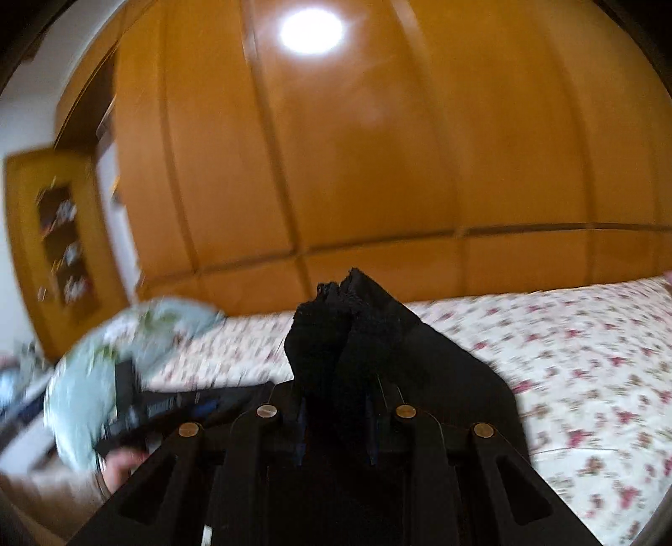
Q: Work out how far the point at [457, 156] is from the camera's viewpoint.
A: Approximately 45.4 cm.
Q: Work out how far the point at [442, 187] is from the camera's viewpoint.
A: Approximately 49.3 cm.
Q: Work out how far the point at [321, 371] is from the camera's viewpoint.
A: Approximately 10.3 cm.
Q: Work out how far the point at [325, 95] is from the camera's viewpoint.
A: Approximately 46.7 cm.
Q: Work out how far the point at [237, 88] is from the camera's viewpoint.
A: Approximately 49.7 cm.
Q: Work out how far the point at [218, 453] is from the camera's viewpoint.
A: Approximately 6.1 cm.
